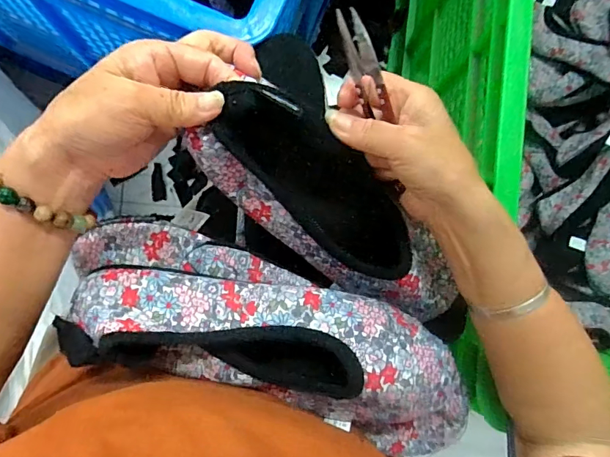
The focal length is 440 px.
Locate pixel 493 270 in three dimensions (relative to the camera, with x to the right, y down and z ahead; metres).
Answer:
(0.125, 0.028, 0.284)

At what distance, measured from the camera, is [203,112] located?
27.4 cm

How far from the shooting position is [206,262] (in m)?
0.34

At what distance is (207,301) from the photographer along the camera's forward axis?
29.0 centimetres

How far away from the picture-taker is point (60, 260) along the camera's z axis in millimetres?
299

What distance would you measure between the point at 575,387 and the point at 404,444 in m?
0.15

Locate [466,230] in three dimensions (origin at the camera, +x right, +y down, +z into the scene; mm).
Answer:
(105, 1, 280)

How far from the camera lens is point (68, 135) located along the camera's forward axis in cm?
25.2

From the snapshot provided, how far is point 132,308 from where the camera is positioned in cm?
29.3

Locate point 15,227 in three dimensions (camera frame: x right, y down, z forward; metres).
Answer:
(-0.169, -0.001, 0.276)

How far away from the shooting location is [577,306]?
30.99 inches

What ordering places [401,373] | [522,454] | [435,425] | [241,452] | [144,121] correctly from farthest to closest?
[435,425]
[522,454]
[401,373]
[144,121]
[241,452]

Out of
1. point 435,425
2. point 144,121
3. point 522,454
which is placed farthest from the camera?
point 435,425

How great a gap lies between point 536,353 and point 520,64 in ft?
0.85

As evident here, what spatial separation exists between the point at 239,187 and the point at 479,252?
168mm

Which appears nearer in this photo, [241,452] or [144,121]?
[241,452]

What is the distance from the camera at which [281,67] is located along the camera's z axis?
1.256 feet

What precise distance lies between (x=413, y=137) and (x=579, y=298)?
0.77 meters

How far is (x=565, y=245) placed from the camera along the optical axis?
2.779 ft

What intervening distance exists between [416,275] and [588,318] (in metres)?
0.62

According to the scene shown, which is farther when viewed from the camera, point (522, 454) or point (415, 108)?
point (522, 454)

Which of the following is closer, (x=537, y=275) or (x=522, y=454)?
(x=537, y=275)

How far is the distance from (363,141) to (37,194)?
19.5 cm
